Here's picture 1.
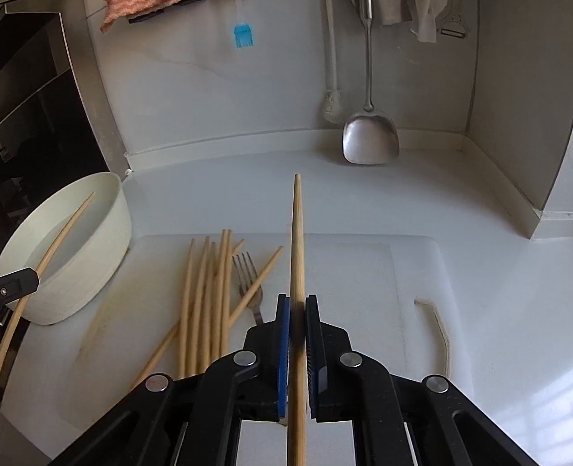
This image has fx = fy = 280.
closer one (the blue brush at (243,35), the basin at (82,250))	basin
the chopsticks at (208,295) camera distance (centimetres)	26
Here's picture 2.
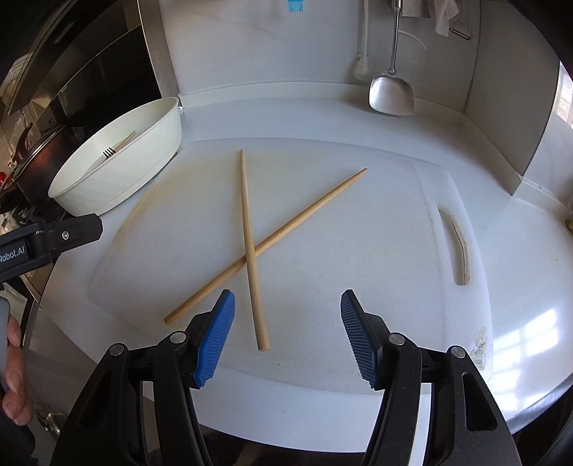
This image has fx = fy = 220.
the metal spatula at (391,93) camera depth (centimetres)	32
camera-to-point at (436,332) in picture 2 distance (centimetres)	13
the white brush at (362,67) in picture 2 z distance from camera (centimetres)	34
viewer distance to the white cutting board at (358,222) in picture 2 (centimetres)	19
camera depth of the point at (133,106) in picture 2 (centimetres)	41
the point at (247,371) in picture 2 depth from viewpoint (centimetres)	13
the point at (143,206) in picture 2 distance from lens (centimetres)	23
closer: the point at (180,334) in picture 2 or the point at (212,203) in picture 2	point at (180,334) in picture 2
